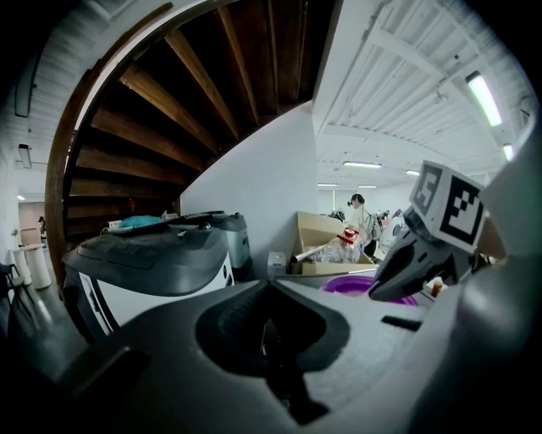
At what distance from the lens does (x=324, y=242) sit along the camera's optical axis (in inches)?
47.92

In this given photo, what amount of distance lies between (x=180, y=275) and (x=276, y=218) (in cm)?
122.5

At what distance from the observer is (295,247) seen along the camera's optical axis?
1.219 metres

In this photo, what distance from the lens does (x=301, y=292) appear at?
77 mm

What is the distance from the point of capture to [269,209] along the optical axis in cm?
141.5

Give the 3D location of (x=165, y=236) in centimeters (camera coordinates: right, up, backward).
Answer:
(-31.3, -5.8, -32.4)

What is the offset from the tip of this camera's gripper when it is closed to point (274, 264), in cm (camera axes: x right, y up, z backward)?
(4.0, -33.7, -91.2)

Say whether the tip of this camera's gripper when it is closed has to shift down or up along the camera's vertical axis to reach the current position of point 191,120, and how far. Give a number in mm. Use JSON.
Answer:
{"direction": "up", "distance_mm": 806}

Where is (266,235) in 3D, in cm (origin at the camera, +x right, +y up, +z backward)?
(-3.1, -20.7, -144.1)

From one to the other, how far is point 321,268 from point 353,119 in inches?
95.24

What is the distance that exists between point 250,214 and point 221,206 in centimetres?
35.4

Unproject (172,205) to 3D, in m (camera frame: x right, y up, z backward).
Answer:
(-1.262, 0.151, -1.437)

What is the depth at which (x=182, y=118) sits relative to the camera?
0.666 meters

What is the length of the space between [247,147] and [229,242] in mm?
1060

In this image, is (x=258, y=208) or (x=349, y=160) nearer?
(x=258, y=208)

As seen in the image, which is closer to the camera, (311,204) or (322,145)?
(311,204)

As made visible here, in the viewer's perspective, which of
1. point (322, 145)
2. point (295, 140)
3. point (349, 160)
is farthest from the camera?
point (349, 160)

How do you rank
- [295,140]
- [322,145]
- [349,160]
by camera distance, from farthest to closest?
[349,160]
[322,145]
[295,140]

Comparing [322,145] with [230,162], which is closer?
[230,162]

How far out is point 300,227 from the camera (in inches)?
48.81

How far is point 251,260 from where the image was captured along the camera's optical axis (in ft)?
4.045

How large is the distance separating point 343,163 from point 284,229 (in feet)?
9.155

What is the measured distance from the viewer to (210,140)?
108.9 centimetres

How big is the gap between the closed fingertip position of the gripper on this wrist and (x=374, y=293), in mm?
155

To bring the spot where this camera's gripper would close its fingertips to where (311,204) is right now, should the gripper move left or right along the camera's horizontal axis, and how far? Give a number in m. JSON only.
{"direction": "right", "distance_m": 0.475}

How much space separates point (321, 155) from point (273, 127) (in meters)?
2.443

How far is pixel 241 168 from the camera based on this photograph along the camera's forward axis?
1360 mm
